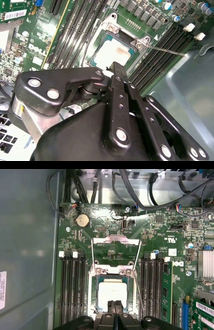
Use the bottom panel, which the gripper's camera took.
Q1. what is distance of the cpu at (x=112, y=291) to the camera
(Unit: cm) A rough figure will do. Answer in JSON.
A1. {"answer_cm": 20}

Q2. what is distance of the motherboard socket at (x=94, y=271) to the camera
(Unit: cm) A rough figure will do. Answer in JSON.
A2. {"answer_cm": 21}

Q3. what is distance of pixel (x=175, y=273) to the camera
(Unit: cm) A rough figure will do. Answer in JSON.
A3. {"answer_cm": 21}

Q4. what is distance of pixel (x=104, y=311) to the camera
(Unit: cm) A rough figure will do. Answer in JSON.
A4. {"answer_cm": 20}

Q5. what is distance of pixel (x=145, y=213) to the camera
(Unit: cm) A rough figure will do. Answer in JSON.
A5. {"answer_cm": 21}

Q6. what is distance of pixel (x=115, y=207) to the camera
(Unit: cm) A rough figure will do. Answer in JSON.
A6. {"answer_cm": 21}

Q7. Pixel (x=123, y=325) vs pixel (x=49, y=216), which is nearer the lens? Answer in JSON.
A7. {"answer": "pixel (x=123, y=325)"}

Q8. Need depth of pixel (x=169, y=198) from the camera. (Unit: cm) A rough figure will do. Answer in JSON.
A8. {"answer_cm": 23}

